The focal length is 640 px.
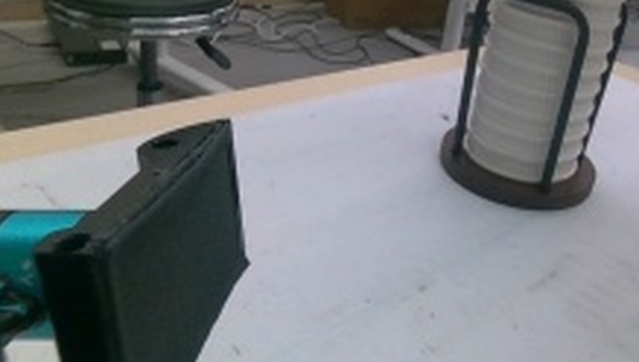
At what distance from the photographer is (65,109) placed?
6.138 ft

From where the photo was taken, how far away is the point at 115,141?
16.52 inches

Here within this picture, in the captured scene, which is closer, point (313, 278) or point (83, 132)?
point (313, 278)

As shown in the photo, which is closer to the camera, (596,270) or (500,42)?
(596,270)

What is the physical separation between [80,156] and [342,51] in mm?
2142

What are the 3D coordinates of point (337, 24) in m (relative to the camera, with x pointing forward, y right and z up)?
(2.766, 0.082, 0.683)

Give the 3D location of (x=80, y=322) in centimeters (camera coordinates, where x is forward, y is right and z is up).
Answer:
(7.0, -2.4, -1.4)

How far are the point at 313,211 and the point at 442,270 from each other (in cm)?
8.2

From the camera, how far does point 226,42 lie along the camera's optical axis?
95.55 inches

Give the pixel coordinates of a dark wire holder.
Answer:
[517, 173]

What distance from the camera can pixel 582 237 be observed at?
360 mm

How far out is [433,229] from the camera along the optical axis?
1.177 ft

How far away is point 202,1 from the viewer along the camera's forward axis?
1107 mm

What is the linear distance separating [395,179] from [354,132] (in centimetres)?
6.7

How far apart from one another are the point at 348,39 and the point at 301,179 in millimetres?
2281

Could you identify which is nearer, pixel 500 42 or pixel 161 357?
pixel 161 357

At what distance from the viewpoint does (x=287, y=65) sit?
2292 millimetres

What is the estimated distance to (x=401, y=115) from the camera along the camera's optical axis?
490 mm
